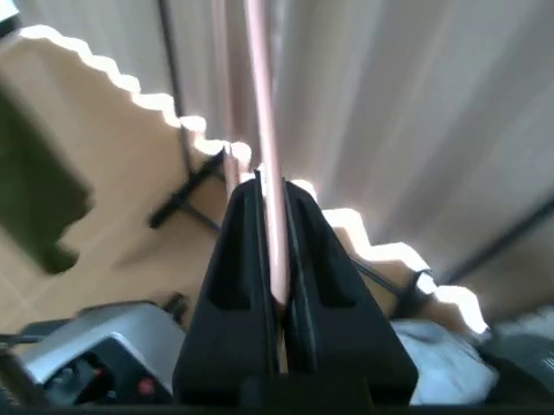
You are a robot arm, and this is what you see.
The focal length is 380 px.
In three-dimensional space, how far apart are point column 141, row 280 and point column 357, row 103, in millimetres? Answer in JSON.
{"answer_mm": 737}
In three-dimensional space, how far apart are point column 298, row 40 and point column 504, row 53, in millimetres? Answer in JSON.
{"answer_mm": 368}
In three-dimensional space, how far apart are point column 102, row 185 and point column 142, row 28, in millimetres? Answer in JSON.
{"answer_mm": 489}
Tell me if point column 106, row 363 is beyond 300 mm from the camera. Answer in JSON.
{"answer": true}
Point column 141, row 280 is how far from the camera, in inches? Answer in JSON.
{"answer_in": 41}
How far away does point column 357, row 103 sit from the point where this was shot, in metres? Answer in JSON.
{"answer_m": 0.82}
